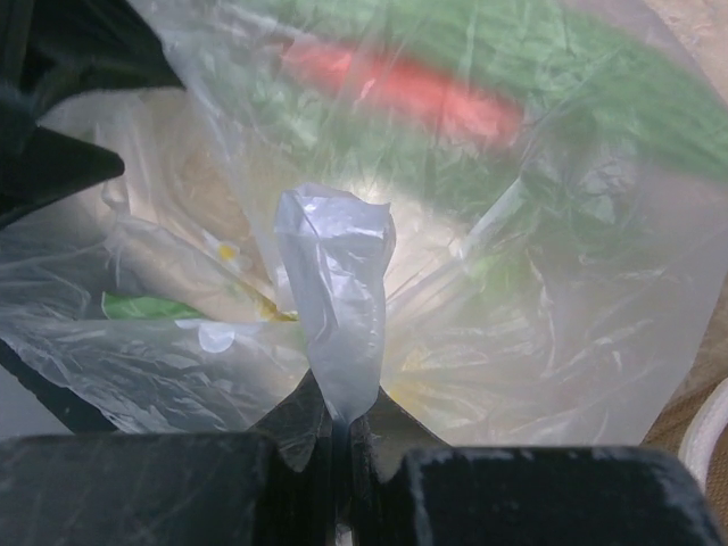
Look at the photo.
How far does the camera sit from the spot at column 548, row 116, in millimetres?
300 millimetres.
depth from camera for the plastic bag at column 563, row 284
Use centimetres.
31.1 centimetres.
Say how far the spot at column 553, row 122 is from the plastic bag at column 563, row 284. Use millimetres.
99 millimetres.
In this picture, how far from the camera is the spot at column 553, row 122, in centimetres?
30.0 centimetres.
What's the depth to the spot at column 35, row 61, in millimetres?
173 millimetres.
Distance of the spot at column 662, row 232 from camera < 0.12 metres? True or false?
False.
